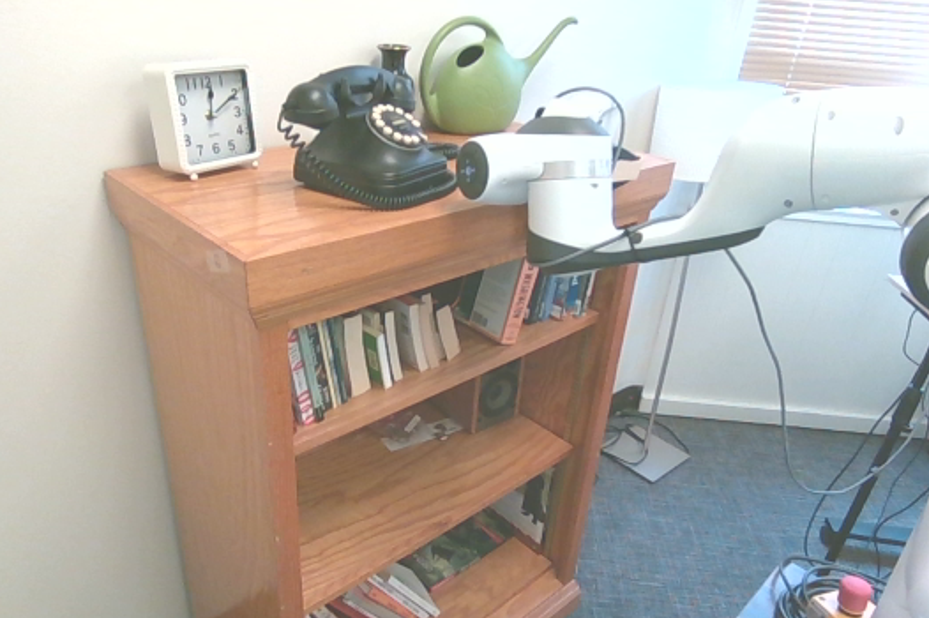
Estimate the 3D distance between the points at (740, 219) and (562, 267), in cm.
19.4
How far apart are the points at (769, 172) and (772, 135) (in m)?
0.033
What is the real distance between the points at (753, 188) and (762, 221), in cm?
4.1
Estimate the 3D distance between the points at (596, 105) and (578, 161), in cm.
17.2
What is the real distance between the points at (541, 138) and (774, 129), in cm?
23.9
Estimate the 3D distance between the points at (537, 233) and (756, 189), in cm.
23.4
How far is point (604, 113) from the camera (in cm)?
92.5
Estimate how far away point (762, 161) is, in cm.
65.4
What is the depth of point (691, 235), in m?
0.725
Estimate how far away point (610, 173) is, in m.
0.796
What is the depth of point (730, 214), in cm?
69.2
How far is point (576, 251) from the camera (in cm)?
79.4
